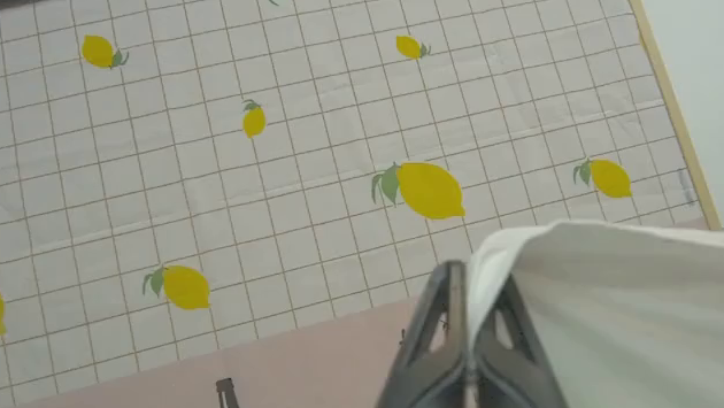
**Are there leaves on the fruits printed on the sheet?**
Yes, green ones

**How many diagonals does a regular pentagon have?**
A regular pentagon has five diagonals.

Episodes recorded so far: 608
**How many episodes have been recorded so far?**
608 episodes

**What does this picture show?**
A gripper holds a piece of white, cloth-like material above a pink surface, in front of a white grid-patterned sheet printed with yellow lemons.

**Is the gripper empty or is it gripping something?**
Gripping something white

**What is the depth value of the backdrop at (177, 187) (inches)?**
Estimated at 32.8 inches.

